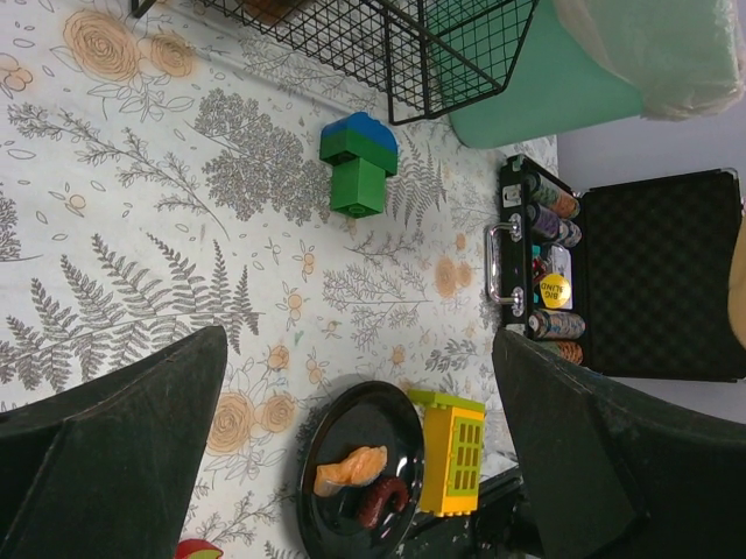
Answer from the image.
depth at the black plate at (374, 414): 393 millimetres
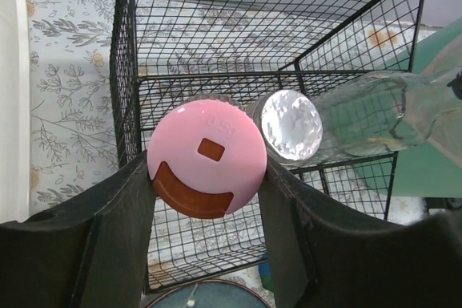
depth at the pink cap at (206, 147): 126 millimetres
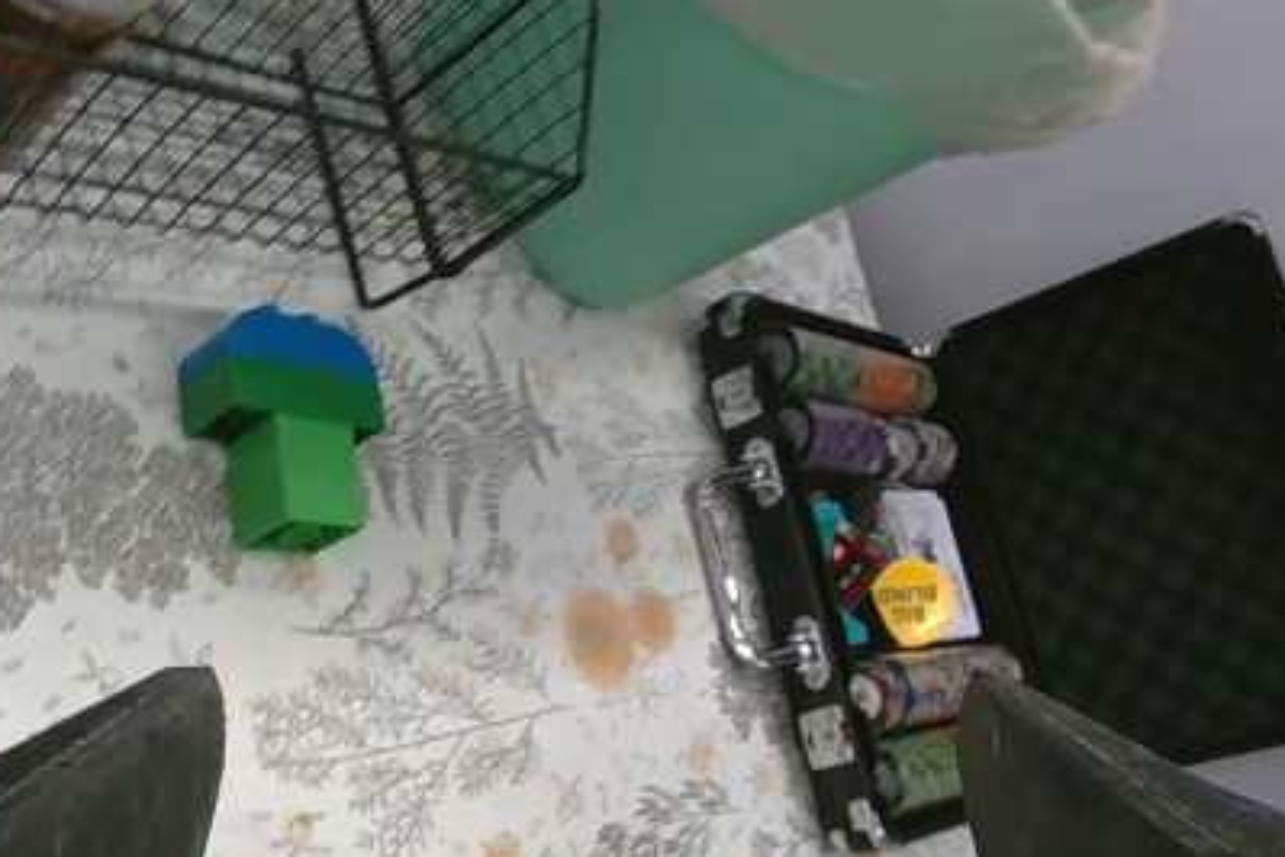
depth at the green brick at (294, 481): 418 millimetres
